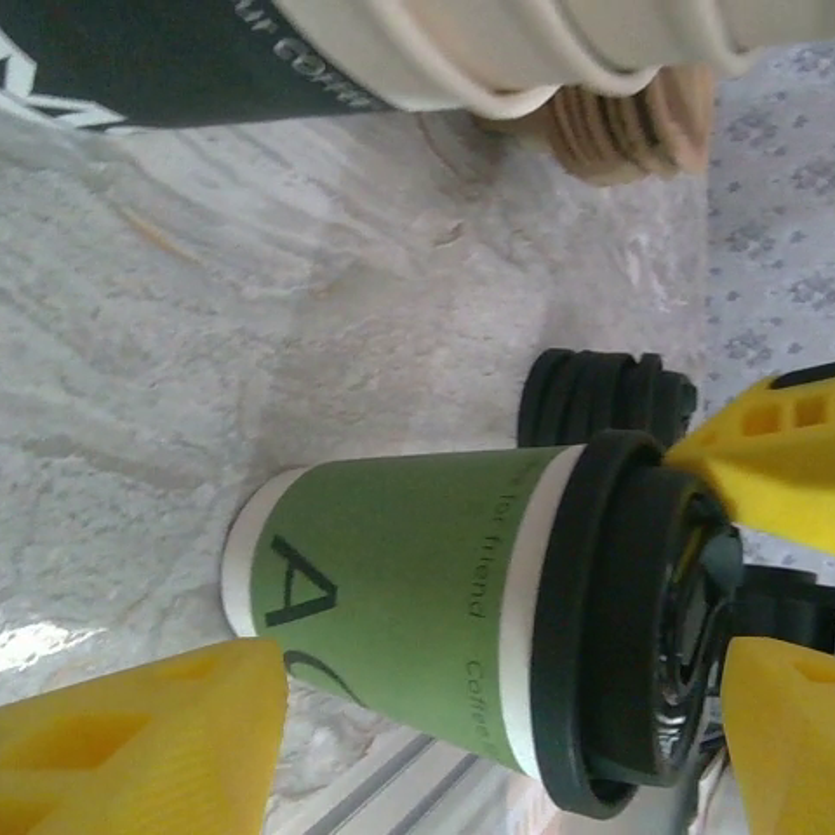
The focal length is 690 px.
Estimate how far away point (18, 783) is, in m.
0.058
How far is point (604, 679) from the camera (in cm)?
13.1
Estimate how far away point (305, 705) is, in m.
0.225
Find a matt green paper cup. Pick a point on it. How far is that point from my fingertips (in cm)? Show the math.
Where the fingertips would meet: pixel (503, 675), depth ~ 9.3 cm
Matt green paper cup: pixel (421, 587), depth ~ 15.0 cm
Forward = object depth - fingertip depth = 15.0 - 9.3 = 5.7 cm
Right of the fingertips ~ -1.7 cm
Down from the fingertips ~ 0.2 cm
Distance = sqrt(forward**2 + right**2 + down**2) = sqrt(5.7**2 + (-1.7)**2 + 0.2**2) = 6.0 cm
